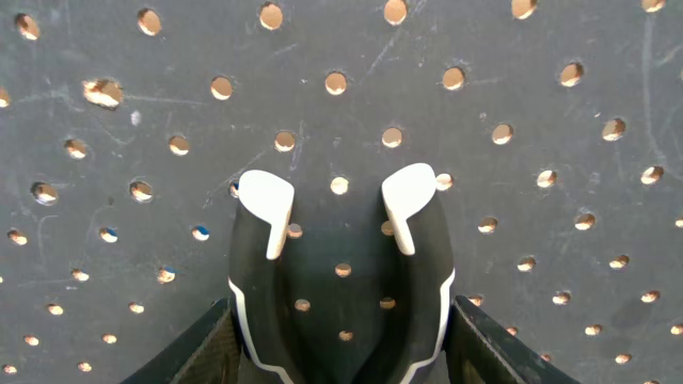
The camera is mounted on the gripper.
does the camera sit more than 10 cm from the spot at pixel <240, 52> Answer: no
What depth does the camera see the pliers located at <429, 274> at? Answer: 8.0 cm
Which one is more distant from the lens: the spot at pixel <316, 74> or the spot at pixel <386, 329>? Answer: the spot at pixel <386, 329>
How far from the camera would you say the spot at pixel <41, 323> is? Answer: 10.8 cm
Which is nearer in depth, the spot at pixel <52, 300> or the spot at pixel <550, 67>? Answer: the spot at pixel <550, 67>
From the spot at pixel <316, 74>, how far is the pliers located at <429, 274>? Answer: 5.2 cm
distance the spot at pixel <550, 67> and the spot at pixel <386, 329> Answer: 8.0 cm
